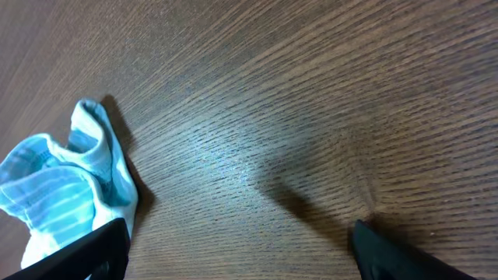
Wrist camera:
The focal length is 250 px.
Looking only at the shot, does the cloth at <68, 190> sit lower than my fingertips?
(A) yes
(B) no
(B) no
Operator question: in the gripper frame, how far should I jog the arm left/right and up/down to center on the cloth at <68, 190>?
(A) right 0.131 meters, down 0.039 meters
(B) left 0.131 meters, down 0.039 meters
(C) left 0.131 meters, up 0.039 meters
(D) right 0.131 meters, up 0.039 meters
(B) left 0.131 meters, down 0.039 meters
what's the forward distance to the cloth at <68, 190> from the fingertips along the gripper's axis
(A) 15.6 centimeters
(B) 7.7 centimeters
(B) 7.7 centimeters
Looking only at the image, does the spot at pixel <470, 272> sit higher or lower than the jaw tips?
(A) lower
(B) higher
(A) lower
